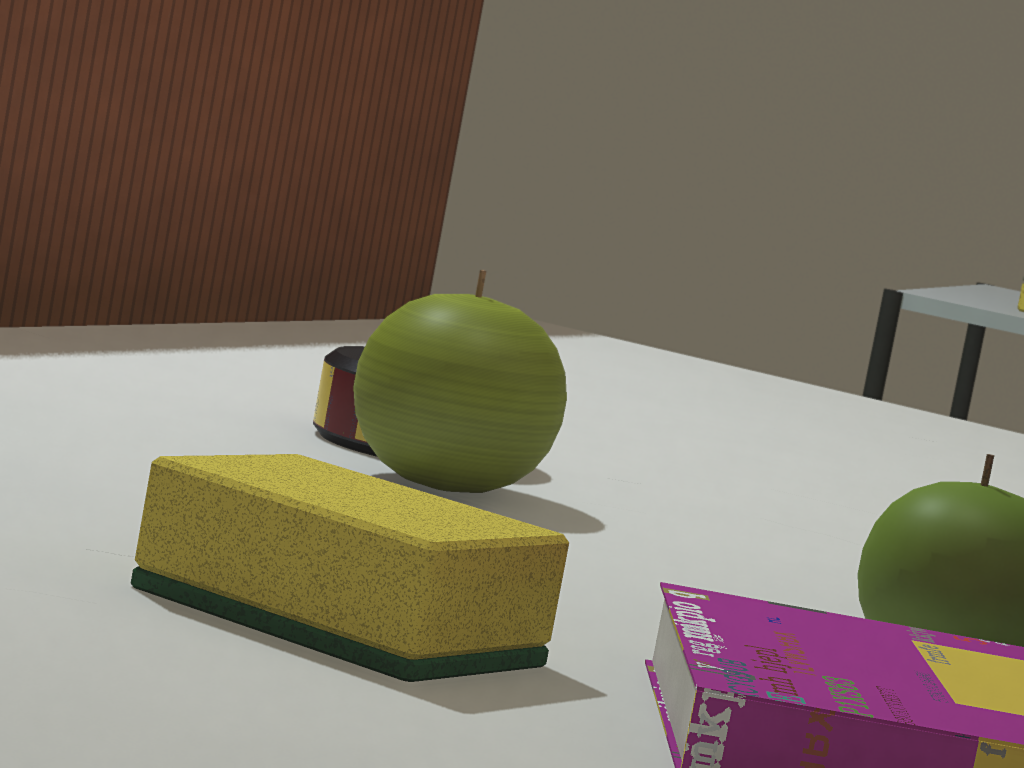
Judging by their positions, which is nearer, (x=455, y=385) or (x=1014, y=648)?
(x=1014, y=648)

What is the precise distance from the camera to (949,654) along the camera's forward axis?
0.93 m

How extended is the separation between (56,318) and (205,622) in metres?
0.72

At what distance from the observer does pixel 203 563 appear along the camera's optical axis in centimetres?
91.2

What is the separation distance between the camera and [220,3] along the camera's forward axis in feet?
5.49

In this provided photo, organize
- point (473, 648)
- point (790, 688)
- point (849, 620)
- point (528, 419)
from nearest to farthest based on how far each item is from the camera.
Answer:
point (790, 688), point (473, 648), point (849, 620), point (528, 419)

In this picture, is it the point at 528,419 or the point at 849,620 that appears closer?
the point at 849,620

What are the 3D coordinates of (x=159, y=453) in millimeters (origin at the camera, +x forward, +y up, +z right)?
(1175, -25, -129)

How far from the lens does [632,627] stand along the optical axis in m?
1.01

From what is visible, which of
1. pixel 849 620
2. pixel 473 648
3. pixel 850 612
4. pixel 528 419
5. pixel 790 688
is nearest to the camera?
pixel 790 688

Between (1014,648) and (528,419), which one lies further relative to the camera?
(528,419)

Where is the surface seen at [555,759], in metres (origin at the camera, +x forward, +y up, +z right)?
(0.815, -0.095, 0.011)

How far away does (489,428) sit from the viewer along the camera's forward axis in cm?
117.6

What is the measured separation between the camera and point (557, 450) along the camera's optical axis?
1.38m

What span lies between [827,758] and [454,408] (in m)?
0.38

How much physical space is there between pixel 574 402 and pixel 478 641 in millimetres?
667

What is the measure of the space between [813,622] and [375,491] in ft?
0.44

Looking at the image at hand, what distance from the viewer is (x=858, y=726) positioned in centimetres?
81.5

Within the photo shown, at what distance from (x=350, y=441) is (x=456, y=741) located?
18.10 inches

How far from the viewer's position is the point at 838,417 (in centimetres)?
170.4

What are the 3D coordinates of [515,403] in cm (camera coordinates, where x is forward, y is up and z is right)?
(117.8, -0.7, 0.1)

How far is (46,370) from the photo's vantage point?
1.33 m

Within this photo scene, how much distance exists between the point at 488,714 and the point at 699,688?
0.218 feet
